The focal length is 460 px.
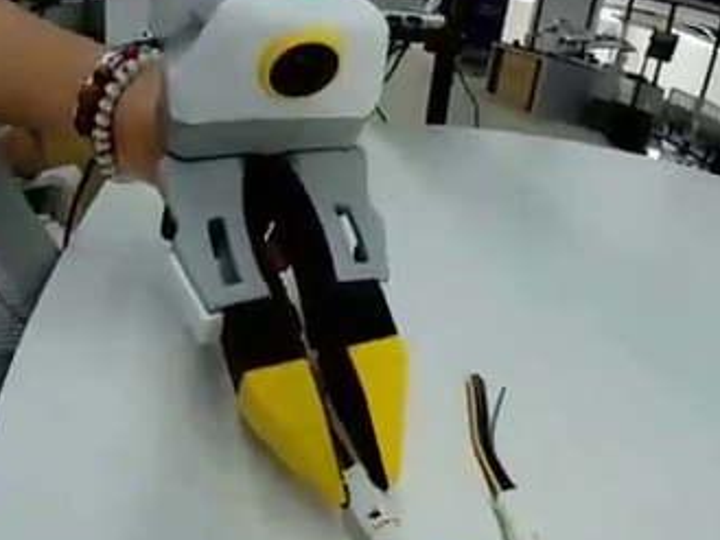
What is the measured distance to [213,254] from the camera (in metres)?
0.148

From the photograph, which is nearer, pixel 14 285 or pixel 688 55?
pixel 14 285

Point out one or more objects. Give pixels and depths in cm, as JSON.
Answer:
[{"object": "white connectors", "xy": [386, 532], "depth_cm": 12.2}]

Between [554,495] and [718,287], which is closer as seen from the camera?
[554,495]

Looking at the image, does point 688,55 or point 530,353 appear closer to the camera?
point 530,353

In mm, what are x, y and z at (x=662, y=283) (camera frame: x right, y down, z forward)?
(239, 0, 315)

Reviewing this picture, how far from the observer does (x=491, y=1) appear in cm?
489.4

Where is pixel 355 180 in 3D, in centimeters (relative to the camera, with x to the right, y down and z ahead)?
(-0.2, -3.6, 18.4)

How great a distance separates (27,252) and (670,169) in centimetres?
91.4

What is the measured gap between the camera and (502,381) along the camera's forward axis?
0.687 feet

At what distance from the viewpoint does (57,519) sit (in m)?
0.130

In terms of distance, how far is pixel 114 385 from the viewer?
191 mm

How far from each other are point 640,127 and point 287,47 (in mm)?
4799

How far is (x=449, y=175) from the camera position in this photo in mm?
449

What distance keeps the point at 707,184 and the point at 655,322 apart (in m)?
0.641

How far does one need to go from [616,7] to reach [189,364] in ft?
21.438

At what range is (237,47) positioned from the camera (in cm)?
12.9

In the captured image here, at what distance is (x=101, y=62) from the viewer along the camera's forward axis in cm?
18.4
